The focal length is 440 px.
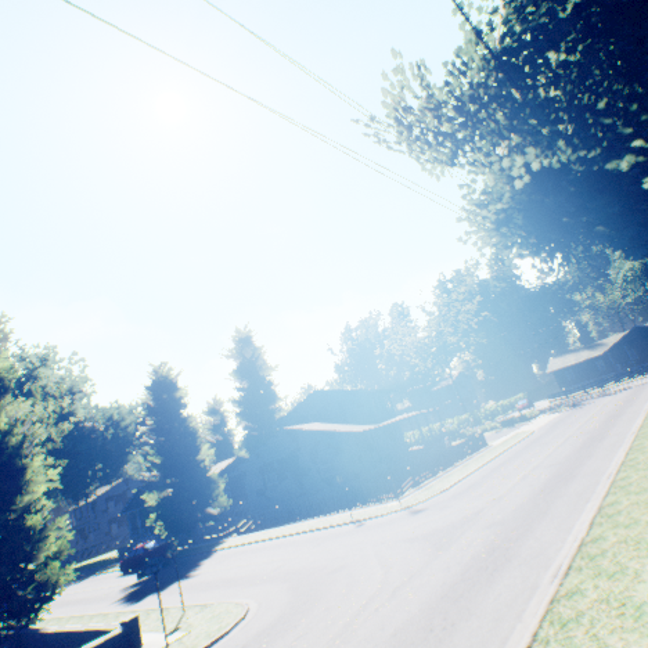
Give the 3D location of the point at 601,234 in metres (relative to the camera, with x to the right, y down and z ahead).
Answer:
(8.58, -2.78, 13.31)

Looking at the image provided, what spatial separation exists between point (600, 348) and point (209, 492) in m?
68.4

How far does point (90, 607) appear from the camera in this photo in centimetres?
2567

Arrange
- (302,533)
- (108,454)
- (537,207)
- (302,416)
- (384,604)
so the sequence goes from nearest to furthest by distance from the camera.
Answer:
(384,604) → (537,207) → (302,533) → (302,416) → (108,454)

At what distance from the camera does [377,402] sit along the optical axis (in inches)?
1950

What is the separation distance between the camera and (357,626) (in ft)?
34.3

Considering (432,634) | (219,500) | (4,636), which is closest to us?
(432,634)

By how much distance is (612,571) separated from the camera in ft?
28.2

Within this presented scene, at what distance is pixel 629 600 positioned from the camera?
7.44 metres

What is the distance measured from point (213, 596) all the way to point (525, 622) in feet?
45.7

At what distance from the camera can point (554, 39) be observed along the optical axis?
1020 centimetres

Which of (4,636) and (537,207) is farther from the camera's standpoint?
(4,636)

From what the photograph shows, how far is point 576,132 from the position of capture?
1601 cm

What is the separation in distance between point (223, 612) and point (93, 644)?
12.2 ft

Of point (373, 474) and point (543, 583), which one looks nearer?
point (543, 583)

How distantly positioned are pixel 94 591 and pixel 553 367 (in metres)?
74.1

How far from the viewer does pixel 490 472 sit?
80.6 ft

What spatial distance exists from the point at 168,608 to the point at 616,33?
910 inches

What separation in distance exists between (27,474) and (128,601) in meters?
8.15

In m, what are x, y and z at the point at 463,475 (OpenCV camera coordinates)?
(8.11, 8.69, 26.11)

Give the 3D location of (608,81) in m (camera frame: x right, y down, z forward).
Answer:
(7.37, -6.30, 10.90)

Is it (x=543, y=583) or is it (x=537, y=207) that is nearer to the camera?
(x=543, y=583)

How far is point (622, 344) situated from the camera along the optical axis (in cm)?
6770
